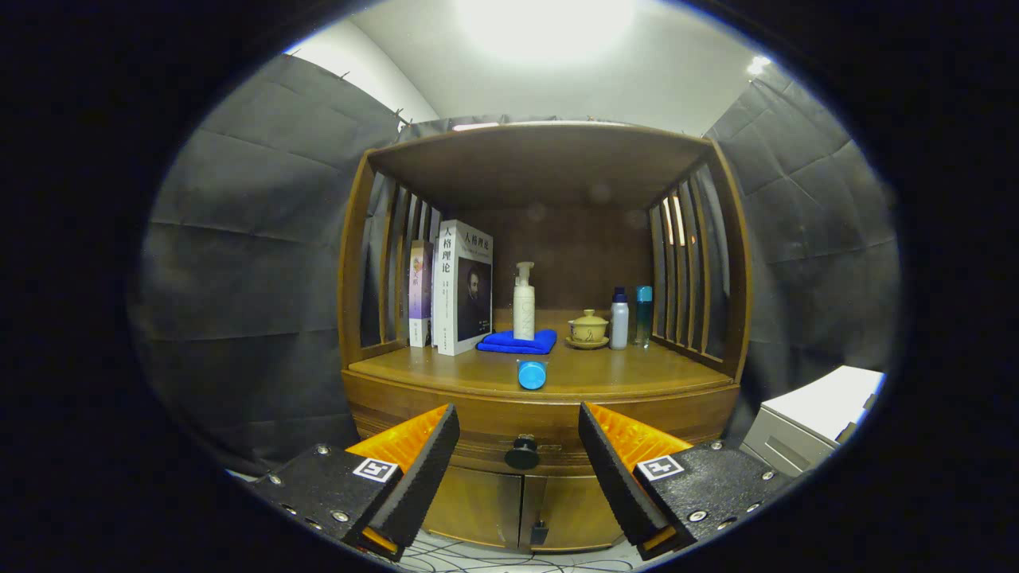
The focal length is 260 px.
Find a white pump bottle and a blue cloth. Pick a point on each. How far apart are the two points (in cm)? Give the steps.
White pump bottle: at (521, 291), depth ≈ 52.4 cm
Blue cloth: at (500, 343), depth ≈ 47.9 cm
Gap across the image ≈ 11.9 cm
Depth gap = 52.4 − 47.9 = 4.5 cm
Straight-line distance = √(gap across the image² + depth gap²) = √(11.9² + 4.5²) = 12.7 cm
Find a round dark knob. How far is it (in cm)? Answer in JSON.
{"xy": [521, 456], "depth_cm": 22.0}
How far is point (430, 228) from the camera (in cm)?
57.0
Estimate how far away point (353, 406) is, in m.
0.292
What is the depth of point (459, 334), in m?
0.449
